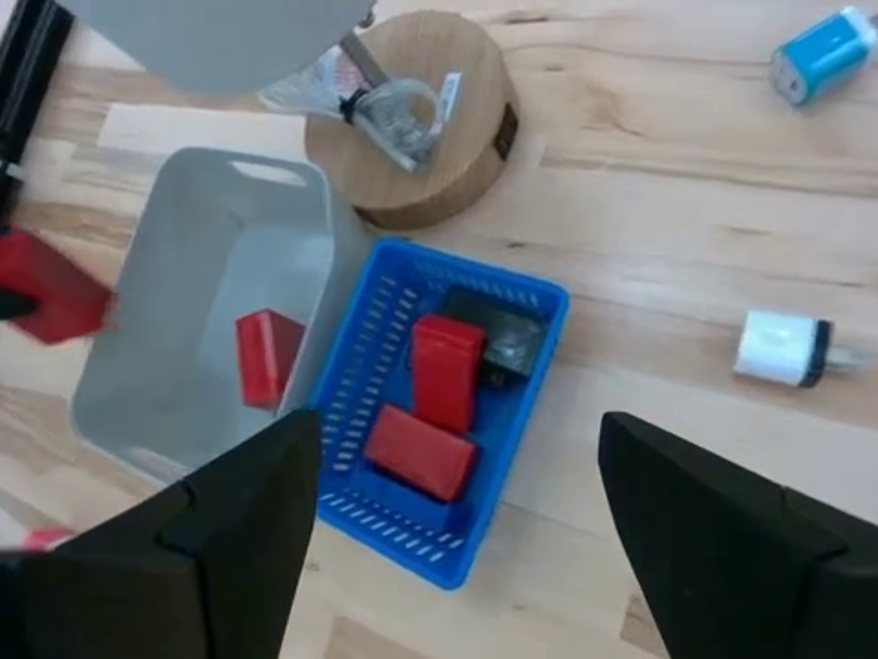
[INFO] the red block located at x=428, y=456 up/down from approach axis (gripper frame): Down by 13 centimetres
[INFO] left/right shift for the small blue plug-in charger block located at x=818, y=61: Right by 19 centimetres
[INFO] forward distance from fingertips along the tool axis to the small blue plug-in charger block located at x=818, y=61: 22 centimetres
[INFO] the red block located at x=428, y=456 depth (from camera): 33 centimetres
